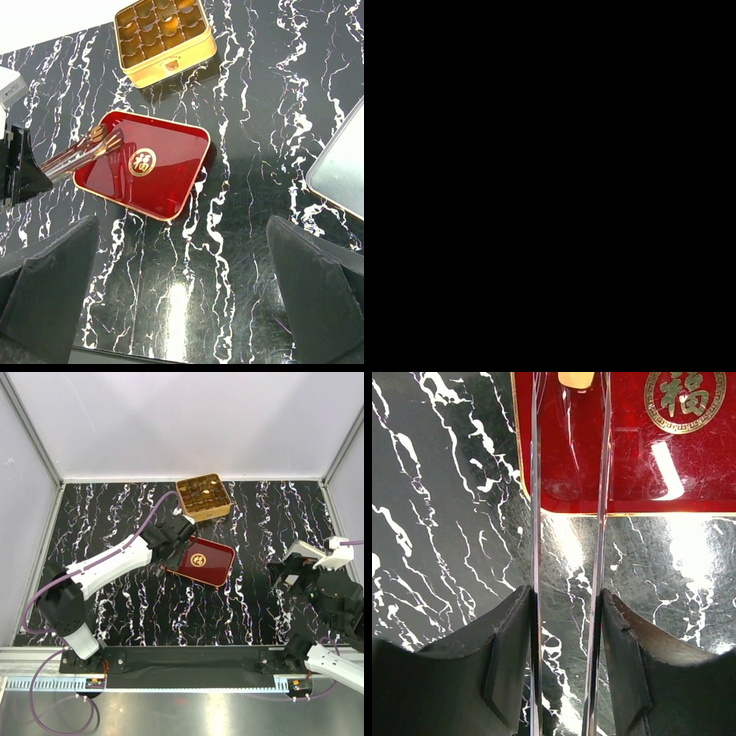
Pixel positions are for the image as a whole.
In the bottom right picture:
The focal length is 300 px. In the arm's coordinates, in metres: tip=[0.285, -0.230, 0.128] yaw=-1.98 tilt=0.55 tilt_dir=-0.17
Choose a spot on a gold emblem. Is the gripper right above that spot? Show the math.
Gold emblem: pixel (685, 391)
Spot straight below the gripper: (587, 535)
Offset right in the image: about 0.066 m
Offset up in the image: about 0.111 m
Image right, in the arm's axes = (cos(yaw), sin(yaw)) = (cos(-1.98), sin(-1.98)) = (-0.398, -0.917)
Image up, in the arm's axes = (-sin(yaw), cos(yaw)) = (0.917, -0.398)
Move = offset right * image right + offset up * image up = 0.066 * (-0.398, -0.917) + 0.111 * (0.917, -0.398) = (0.076, -0.105) m
New position = tip + move = (0.285, -0.230) + (0.076, -0.105) = (0.361, -0.335) m
Distance to move = sqrt(0.076^2 + (-0.105)^2) = 0.130 m
Lined up (within 0.02 m)? 0.130 >= 0.02, so no
